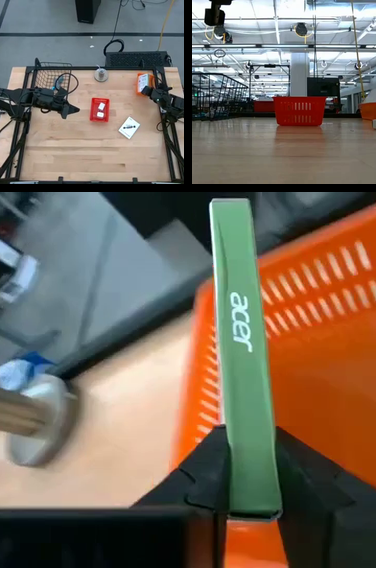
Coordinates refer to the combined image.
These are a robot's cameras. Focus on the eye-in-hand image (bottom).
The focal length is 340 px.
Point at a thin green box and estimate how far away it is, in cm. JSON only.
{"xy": [242, 349], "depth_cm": 10.1}
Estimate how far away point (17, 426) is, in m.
0.326
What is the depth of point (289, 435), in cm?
9.5
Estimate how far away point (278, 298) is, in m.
0.205
